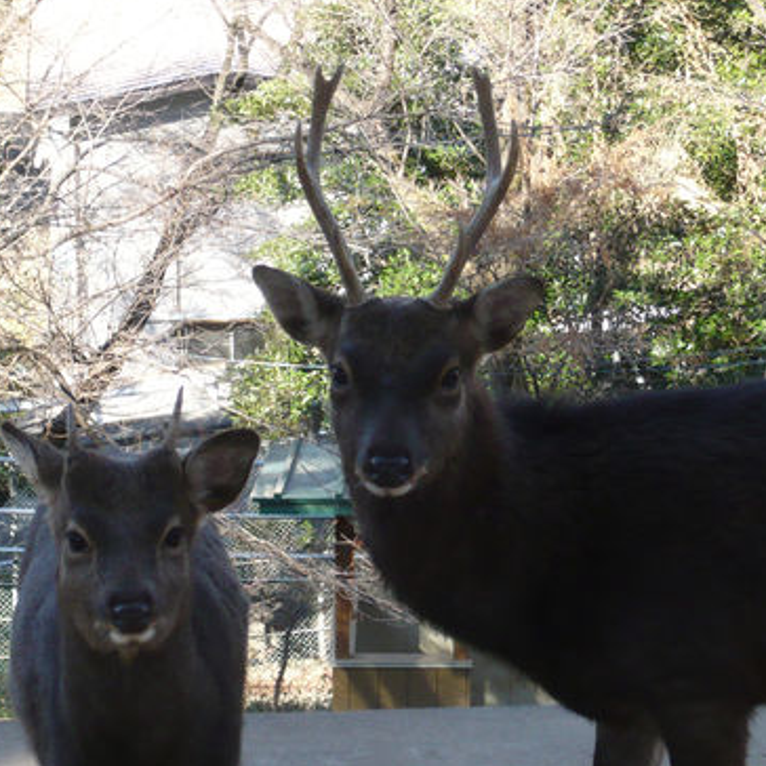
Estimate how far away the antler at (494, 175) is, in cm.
348.0
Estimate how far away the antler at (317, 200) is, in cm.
348.0
